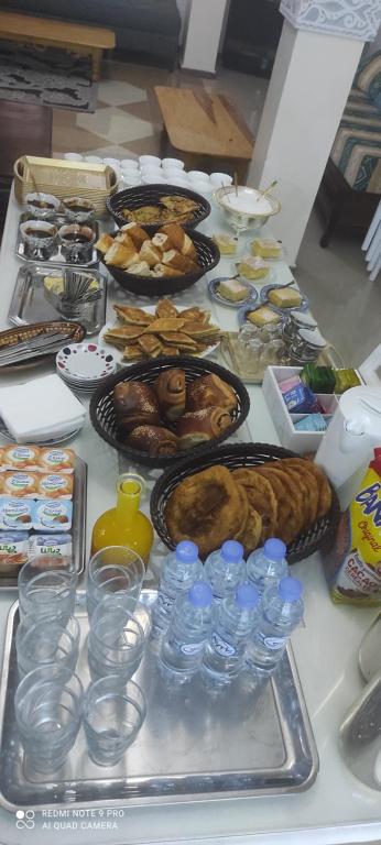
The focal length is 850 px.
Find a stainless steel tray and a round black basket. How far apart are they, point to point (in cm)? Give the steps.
Stainless steel tray: pixel (42, 306), depth ≈ 175.3 cm
Round black basket: pixel (235, 463), depth ≈ 137.0 cm
Offset across the image ≈ 48.6 cm
Depth offset = 175.3 − 137.0 = 38.3 cm
Distance = √(offset across the image² + depth offset²) = √(48.6² + 38.3²) = 61.9 cm
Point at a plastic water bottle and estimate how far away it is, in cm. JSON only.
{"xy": [275, 624], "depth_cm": 106.5}
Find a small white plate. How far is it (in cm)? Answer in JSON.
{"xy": [120, 351], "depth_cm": 163.2}
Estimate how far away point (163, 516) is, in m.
1.250
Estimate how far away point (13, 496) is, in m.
1.236
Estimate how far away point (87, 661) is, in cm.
112.4
